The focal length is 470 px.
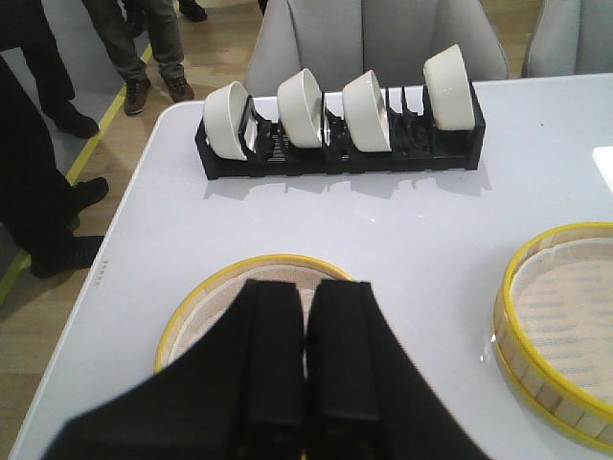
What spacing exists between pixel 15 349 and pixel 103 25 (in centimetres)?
144.1

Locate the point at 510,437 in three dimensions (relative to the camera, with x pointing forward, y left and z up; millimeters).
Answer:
(426, -182, -206)

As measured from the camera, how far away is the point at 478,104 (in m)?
0.647

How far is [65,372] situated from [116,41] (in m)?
2.062

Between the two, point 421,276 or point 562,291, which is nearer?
point 562,291

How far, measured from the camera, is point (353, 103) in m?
0.635

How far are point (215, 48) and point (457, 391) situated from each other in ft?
9.080

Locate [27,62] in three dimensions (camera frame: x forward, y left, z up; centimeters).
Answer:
(205.2, 121.4, 63.2)

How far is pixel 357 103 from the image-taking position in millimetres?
632

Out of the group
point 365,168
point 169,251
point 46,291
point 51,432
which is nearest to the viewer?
point 51,432

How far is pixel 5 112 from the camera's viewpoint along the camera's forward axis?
4.455 ft

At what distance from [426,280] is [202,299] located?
258mm

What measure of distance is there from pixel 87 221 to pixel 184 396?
1979 millimetres

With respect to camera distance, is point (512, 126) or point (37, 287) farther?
point (37, 287)

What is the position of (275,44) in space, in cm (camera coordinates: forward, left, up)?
(86.9, 5.9, 30.3)

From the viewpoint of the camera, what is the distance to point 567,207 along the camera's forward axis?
60.8 cm

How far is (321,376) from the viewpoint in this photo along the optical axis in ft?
0.264

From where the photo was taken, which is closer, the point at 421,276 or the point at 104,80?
the point at 421,276

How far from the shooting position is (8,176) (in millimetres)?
1407

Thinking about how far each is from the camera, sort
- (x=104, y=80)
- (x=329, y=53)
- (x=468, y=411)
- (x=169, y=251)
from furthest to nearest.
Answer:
(x=104, y=80)
(x=329, y=53)
(x=169, y=251)
(x=468, y=411)

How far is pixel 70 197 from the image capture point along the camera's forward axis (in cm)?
168.5

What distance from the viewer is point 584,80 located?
79.0 cm

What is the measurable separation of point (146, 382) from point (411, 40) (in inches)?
35.97
